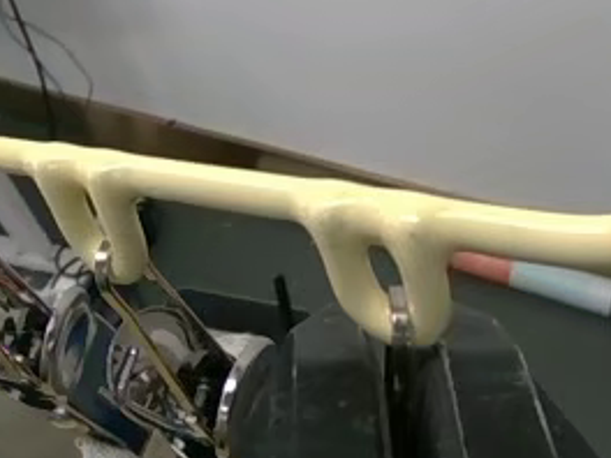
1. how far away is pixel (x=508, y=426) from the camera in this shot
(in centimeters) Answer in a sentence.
The distance from the camera to pixel (x=508, y=426) comes out to 7.1 centimetres.
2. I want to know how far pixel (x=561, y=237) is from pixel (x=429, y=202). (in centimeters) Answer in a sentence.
Pixel (x=561, y=237) and pixel (x=429, y=202) sit about 1.2 centimetres from each other.
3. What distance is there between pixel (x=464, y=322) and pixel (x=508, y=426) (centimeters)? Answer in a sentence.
The estimated distance from pixel (x=508, y=426) to pixel (x=464, y=322) is 1.7 centimetres.
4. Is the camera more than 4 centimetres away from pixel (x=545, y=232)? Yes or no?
Yes
